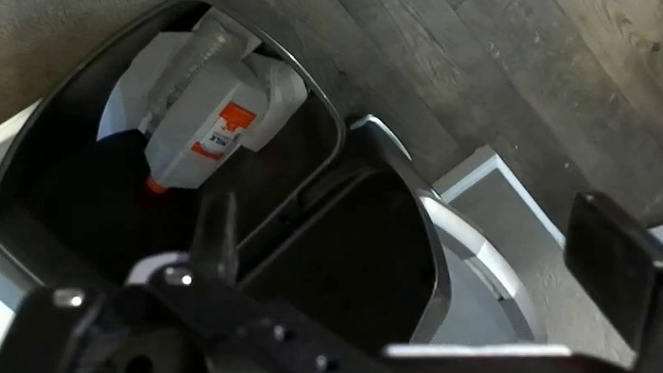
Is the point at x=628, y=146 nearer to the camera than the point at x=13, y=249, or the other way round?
point at x=13, y=249
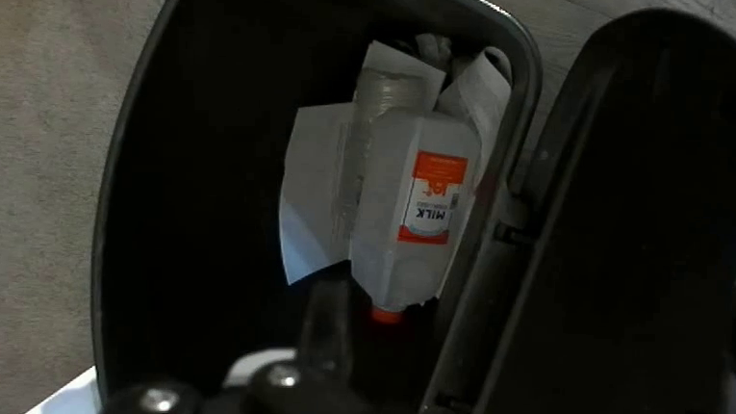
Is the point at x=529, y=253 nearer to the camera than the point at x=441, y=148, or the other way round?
point at x=529, y=253
